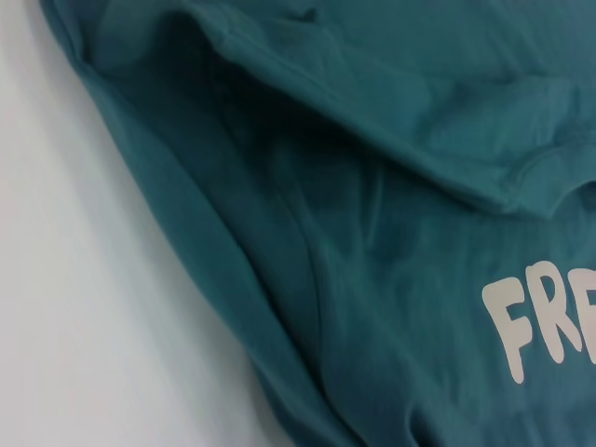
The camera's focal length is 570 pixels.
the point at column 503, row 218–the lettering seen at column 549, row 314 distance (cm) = 5
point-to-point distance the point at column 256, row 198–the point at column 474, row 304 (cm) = 12
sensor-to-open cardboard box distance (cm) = Not in the image
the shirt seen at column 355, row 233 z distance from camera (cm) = 23
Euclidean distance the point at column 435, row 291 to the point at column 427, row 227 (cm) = 3
